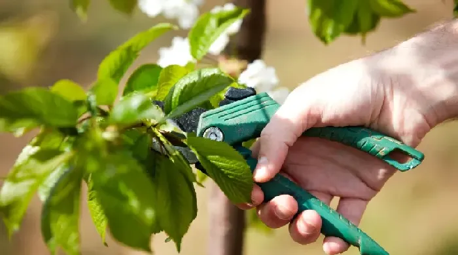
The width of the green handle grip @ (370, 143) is 1.8 cm.
